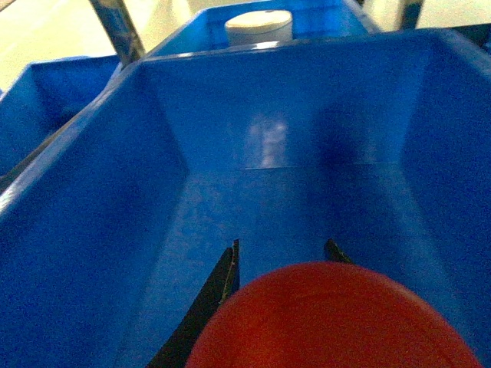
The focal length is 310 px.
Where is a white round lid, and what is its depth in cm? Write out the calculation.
Position in the image: (258, 25)
Opposite edges: (225, 25), (292, 19)
Size in the image = √((292 − 225)² + (25 − 19)²) = 67 px
Physical size ≈ 14.1 cm
Depth = focal length × physical size / size in the image = 310 × 14.1 / 67 = 65.2 cm
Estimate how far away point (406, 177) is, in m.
0.387
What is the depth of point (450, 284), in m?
0.289
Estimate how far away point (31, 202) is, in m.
0.207
